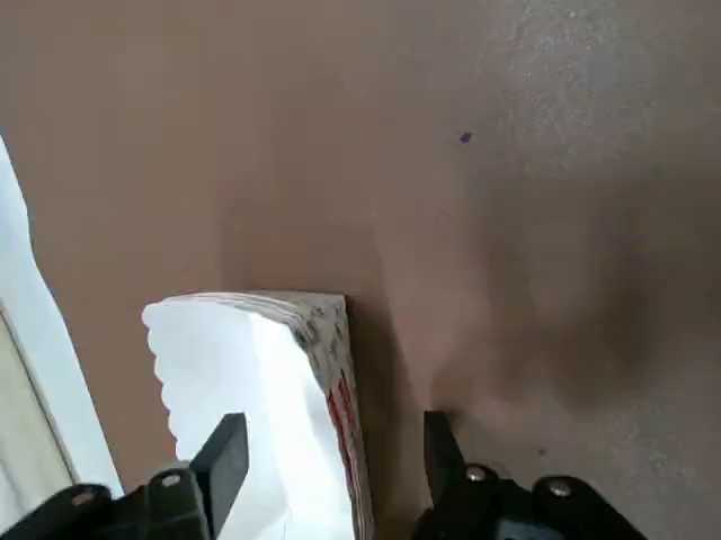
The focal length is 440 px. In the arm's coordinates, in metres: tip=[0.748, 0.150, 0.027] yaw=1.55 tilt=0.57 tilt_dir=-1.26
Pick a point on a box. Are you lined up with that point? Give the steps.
Box: at (272, 404)
Spot straight below the gripper: (338, 424)
Gap right in the image ≈ -0.022 m
Gap up in the image ≈ 0.007 m
Image right, in the arm's axes = (cos(yaw), sin(yaw)) = (cos(1.55), sin(1.55)) = (0.021, 1.000)
Image up, in the arm's axes = (-sin(yaw), cos(yaw)) = (-1.000, 0.021)
Move = gap right × image right + gap up × image up = -0.022 × (0.021, 1.000) + 0.007 × (-1.000, 0.021) = (-0.007, -0.022) m
Goal = tip + move = (0.748, 0.150) + (-0.007, -0.022) = (0.741, 0.128) m
Distance to move = √((-0.007)² + (-0.022)²) = 0.023 m
Lined up (within 0.02 m)? 0.023 ≥ 0.02, so no
